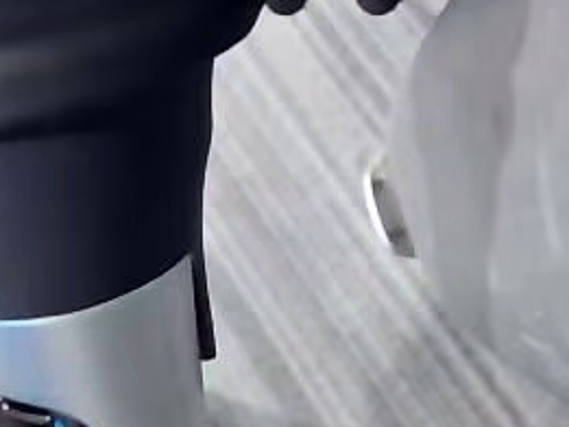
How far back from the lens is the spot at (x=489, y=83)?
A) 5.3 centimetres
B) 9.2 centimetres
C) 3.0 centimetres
B)
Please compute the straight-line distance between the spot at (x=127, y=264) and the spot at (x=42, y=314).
0.9 centimetres
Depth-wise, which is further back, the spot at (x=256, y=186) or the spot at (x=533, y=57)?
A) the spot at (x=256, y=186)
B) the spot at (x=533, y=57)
A)
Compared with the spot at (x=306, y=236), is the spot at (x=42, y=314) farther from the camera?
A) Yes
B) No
B)
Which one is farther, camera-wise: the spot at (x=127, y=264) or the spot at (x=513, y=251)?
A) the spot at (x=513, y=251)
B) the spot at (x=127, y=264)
A)
